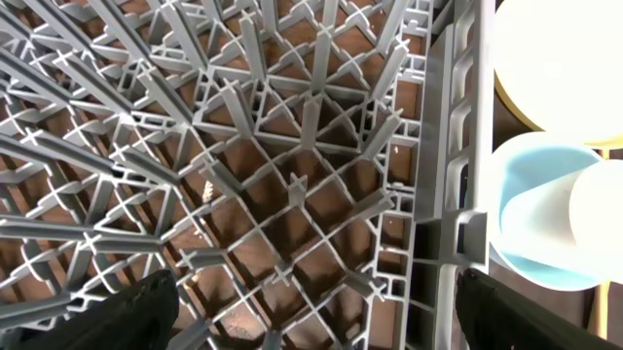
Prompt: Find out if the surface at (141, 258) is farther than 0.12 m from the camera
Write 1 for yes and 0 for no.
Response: 1

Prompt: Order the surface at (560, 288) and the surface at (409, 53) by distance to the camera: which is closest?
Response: The surface at (560, 288).

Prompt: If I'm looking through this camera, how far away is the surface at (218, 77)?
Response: 0.289 m.

